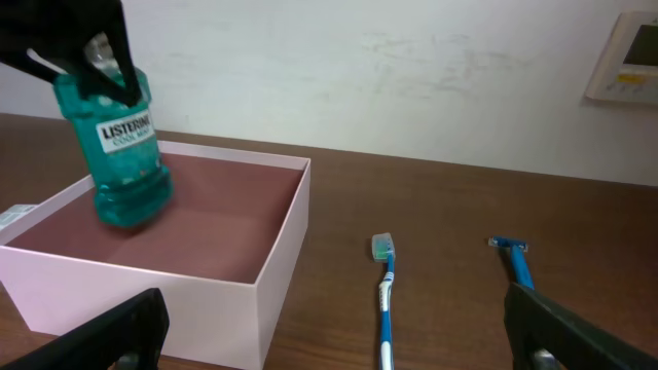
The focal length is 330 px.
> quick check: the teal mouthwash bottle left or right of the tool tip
Left.
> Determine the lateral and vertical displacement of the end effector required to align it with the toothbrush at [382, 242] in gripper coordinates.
Right by 2.4 inches, down by 5.6 inches.
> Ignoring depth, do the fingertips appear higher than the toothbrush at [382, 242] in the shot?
No.
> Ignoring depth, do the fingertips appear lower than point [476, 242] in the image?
Yes.
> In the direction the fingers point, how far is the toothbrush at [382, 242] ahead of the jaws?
9.5 inches.
